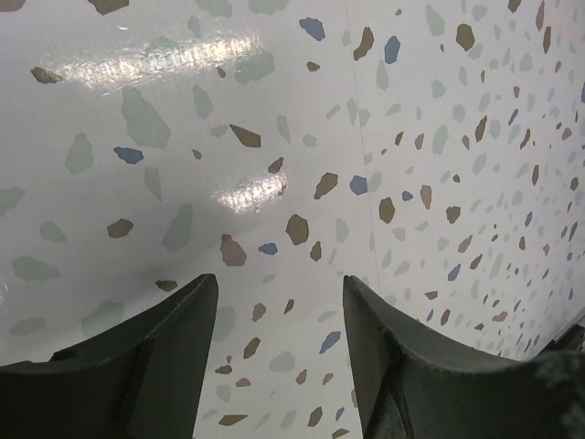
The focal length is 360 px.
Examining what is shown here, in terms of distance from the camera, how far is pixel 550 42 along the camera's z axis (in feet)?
0.982

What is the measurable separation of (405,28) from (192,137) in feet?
0.474

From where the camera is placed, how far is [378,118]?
0.216 meters

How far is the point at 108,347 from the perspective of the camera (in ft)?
0.251

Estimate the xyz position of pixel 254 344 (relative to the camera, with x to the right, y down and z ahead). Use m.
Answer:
(-0.026, 0.071, 0.208)

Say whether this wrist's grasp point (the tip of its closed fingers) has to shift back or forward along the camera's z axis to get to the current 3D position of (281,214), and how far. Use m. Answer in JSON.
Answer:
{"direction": "forward", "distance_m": 0.047}

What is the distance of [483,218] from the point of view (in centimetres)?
31.0

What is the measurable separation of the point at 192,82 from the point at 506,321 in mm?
403

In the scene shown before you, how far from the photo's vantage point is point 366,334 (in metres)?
0.102

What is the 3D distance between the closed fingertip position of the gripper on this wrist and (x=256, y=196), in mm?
54

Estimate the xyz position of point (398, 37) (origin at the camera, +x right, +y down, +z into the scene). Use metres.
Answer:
(0.059, -0.109, 0.209)

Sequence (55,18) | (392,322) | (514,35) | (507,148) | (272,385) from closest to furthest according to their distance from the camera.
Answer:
(392,322) < (55,18) < (272,385) < (514,35) < (507,148)

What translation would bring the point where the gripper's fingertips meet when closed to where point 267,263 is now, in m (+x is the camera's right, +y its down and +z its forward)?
(-0.009, -0.001, 0.051)

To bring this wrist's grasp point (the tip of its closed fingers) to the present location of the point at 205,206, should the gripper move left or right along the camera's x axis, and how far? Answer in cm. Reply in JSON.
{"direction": "left", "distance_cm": 3.6}

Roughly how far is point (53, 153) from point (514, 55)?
316 millimetres

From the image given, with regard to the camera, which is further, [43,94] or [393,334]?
[43,94]

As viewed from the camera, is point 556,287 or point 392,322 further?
point 556,287

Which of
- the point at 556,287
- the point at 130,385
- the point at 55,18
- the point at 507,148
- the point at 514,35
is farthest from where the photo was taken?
the point at 556,287

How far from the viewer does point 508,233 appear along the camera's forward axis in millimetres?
343

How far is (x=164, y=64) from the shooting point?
0.479 ft

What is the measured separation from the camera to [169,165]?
15.7 cm

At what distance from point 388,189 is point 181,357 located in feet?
0.574

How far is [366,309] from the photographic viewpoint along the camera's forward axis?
10.3 centimetres

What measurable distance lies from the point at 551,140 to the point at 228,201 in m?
0.334

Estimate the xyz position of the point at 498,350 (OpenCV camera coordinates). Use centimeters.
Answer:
(22.6, 14.5, 39.9)

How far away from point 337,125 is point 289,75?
0.040 m

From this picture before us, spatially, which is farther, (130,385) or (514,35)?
(514,35)
